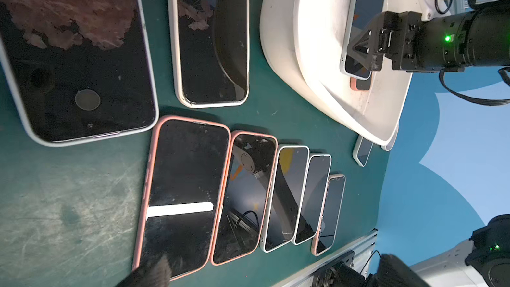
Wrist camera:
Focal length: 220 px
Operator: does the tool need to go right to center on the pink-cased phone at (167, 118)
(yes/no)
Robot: No.
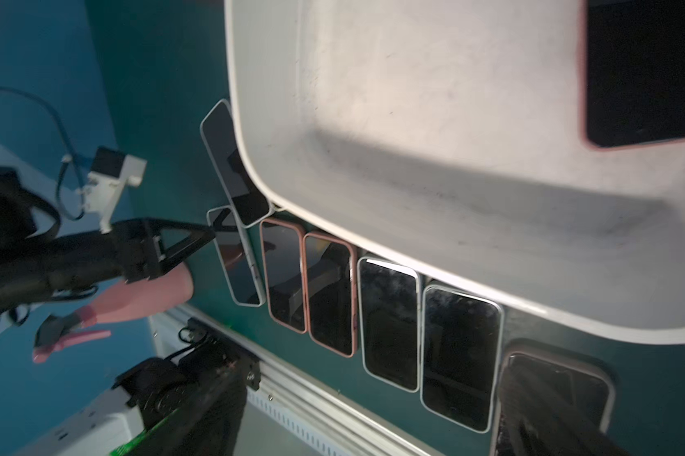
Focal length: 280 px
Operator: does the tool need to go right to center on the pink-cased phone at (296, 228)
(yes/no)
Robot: No.
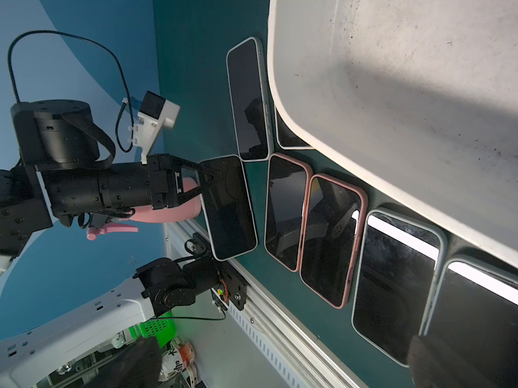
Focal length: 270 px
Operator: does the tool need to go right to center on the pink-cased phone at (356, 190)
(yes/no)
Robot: Yes.
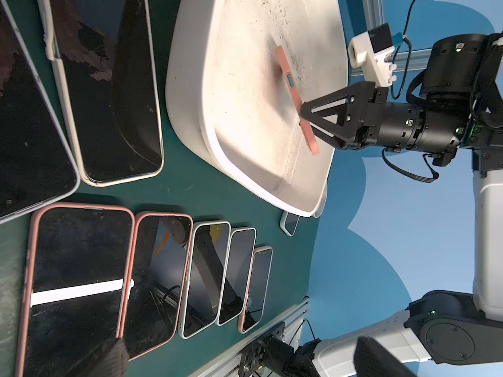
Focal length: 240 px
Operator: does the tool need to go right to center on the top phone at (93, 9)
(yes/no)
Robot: No.
